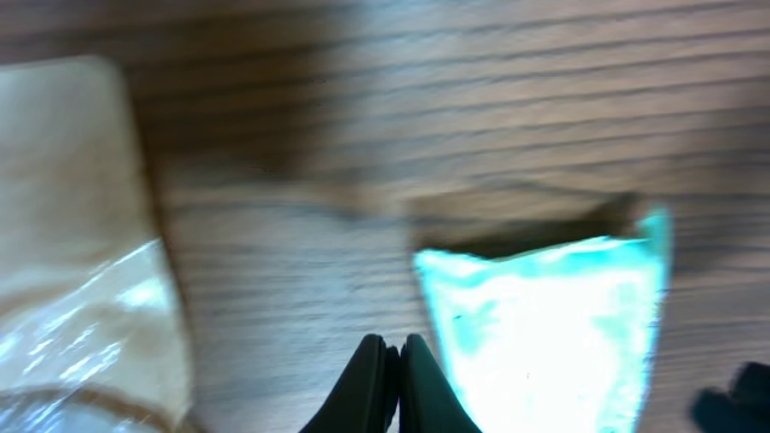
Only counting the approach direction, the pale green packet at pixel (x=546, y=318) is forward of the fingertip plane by 28 mm.
